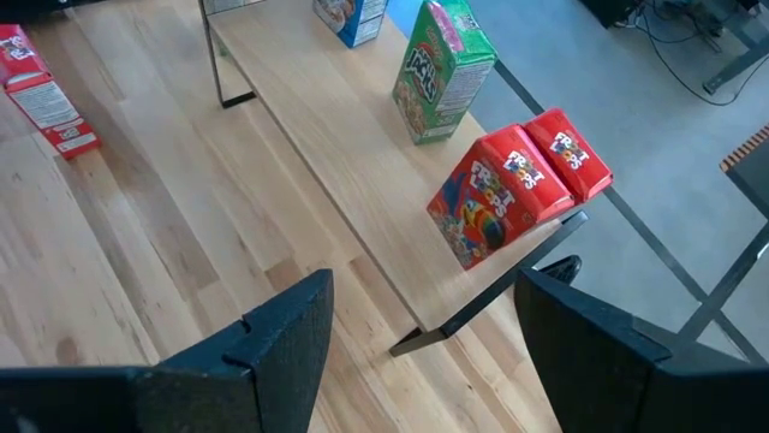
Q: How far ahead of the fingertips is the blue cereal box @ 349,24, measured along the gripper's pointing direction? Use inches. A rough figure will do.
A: approx. 15 in
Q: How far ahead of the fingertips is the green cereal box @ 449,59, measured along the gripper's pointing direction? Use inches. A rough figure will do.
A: approx. 10 in
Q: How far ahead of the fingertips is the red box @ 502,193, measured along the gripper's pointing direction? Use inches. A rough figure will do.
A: approx. 7 in
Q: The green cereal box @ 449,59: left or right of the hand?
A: right
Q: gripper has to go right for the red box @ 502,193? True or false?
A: true
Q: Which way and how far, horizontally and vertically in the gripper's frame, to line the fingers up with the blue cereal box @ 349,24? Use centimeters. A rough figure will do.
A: 6 cm to the left; 10 cm up
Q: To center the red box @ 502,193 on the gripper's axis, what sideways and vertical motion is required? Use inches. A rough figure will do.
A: 3 in to the right; 1 in down
